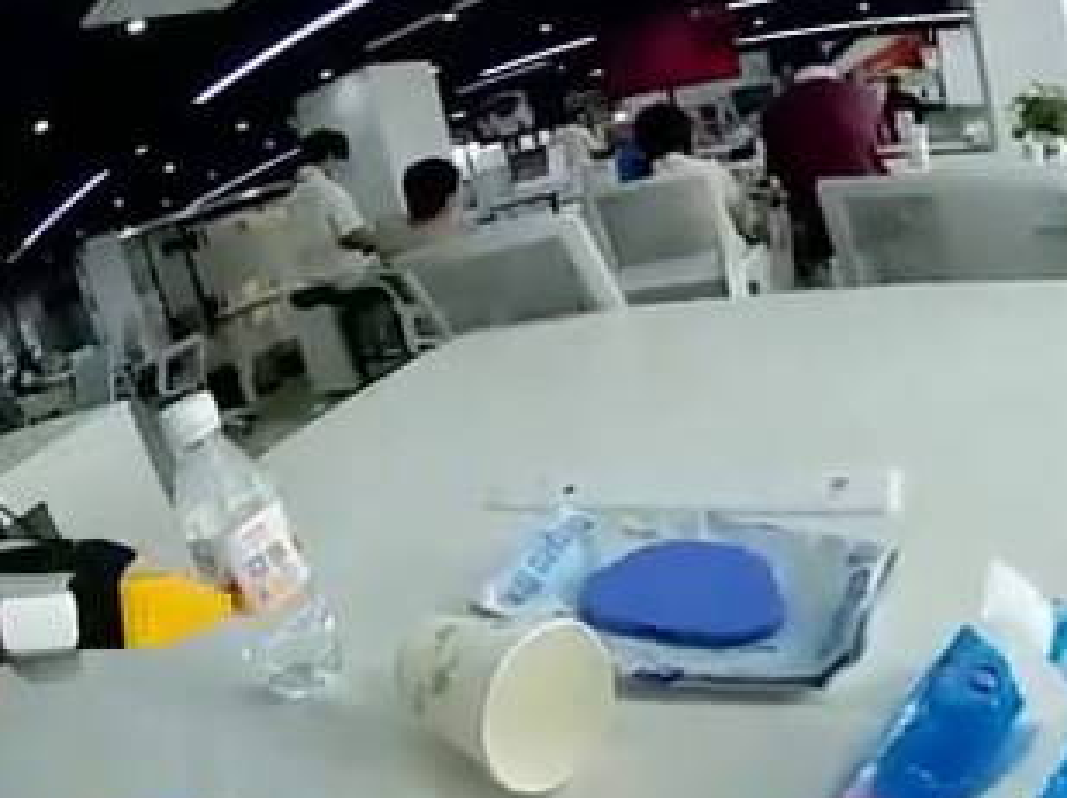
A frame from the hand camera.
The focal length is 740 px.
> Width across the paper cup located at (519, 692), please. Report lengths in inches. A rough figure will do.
Best guess: 3in.
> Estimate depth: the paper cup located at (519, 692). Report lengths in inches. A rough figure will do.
About 11in.
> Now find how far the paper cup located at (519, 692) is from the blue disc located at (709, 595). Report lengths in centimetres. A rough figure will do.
Just about 13cm.
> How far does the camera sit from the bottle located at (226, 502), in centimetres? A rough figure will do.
Somewhere near 34cm.
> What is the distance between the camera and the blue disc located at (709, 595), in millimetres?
I'd estimate 375mm.
